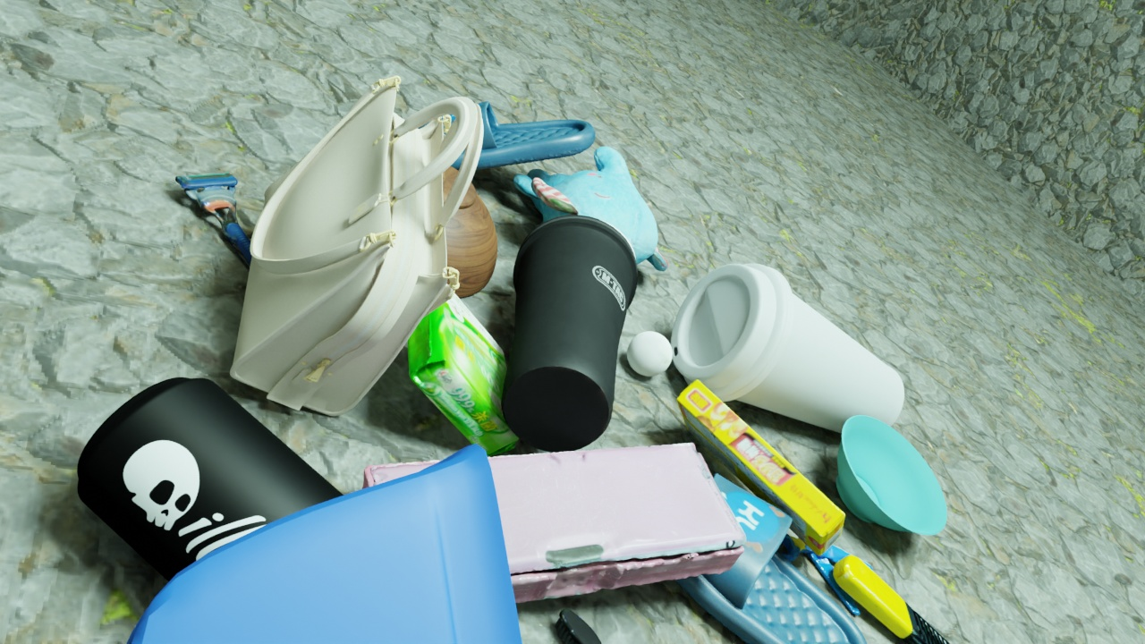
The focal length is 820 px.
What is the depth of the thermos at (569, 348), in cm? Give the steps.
Edges: (587, 217), (541, 449)
Physical size parallel to the image plane ≈ 18.0 cm
Size in the image = √((587 − 541)² + (449 − 217)²) = 237 px
Distance = focal length × physical size / size in the image = 820 × 18.0 / 237 = 62.3 cm
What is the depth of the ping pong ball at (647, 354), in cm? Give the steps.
Edges: (626, 354), (674, 354)
Physical size parallel to the image plane ≈ 4.3 cm
Size in the image = 674 − 626 = 48 px
Distance = focal length × physical size / size in the image = 820 × 4.3 / 48 = 73.5 cm
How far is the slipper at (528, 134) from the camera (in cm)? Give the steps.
Edges: (483, 134), (594, 136)
Physical size parallel to the image plane ≈ 11.0 cm
Size in the image = √((594 − 483)² + (136 − 134)²) = 111 px
Distance = focal length × physical size / size in the image = 820 × 11.0 / 111 = 81.3 cm
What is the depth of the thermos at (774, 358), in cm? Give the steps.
Edges: (684, 300), (898, 416)
Physical size parallel to the image plane ≈ 23.2 cm
Size in the image = √((898 − 684)² + (416 − 300)²) = 243 px
Distance = focal length × physical size / size in the image = 820 × 23.2 / 243 = 78.3 cm
